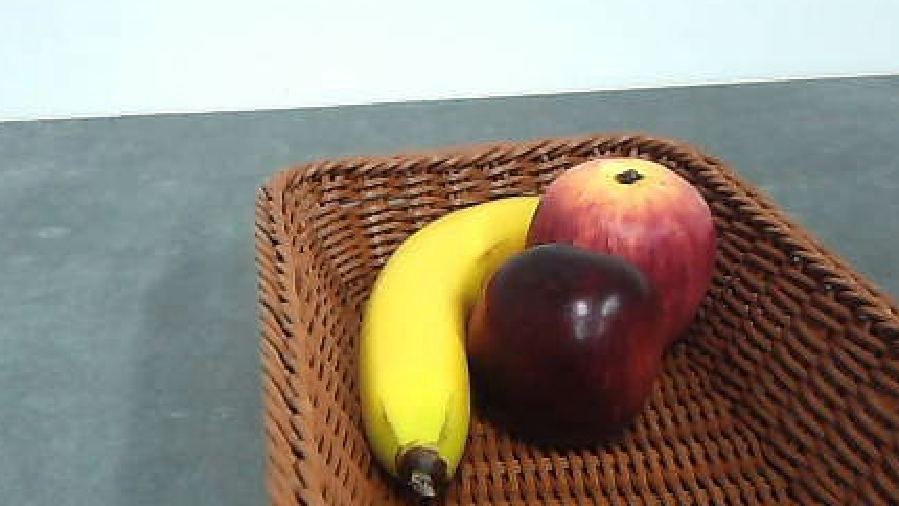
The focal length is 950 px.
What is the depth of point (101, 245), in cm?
51.5
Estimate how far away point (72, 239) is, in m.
0.523
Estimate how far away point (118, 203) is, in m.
0.567
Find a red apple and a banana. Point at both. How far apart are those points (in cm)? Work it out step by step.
Red apple: at (630, 210), depth ≈ 33.5 cm
Banana: at (412, 335), depth ≈ 31.3 cm
Offset in the image plane ≈ 9.0 cm
Depth offset = 33.5 - 31.3 = 2.2 cm
Straight-line distance = √(offset in the image plane² + depth offset²) = √(9.0² + 2.2²) = 9.3 cm
